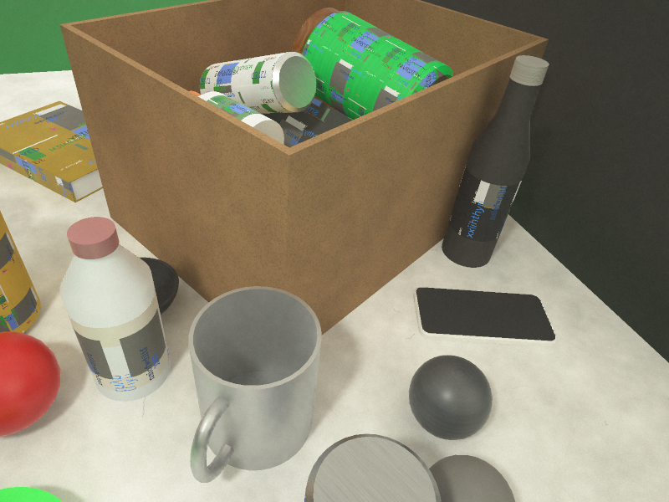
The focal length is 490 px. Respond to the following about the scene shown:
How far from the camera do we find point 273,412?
326mm

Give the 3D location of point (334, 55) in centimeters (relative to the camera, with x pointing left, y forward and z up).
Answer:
(0.0, 47.1, 18.8)

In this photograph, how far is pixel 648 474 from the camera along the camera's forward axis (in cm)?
40.0

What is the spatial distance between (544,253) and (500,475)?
35.1cm

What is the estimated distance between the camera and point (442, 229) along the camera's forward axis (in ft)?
1.951

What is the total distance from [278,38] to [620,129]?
0.439 meters

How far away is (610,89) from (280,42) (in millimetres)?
414

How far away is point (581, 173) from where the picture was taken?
648 millimetres

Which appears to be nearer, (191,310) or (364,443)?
(364,443)

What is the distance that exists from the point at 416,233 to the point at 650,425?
27.8 cm

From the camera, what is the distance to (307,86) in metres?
0.456

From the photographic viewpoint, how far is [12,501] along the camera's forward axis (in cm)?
32.1

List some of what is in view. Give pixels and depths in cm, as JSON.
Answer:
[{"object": "phone", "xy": [482, 317], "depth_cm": 50.5}, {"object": "bottle", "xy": [494, 170], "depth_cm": 49.2}, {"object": "mug", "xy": [252, 355], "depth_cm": 42.0}, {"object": "jar", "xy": [363, 63], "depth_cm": 45.7}]

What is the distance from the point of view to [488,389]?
384 mm

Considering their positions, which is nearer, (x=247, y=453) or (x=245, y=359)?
(x=247, y=453)

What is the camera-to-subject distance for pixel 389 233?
479 millimetres

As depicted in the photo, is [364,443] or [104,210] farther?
[104,210]

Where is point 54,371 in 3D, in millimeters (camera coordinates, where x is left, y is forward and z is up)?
(215, 375, -93)
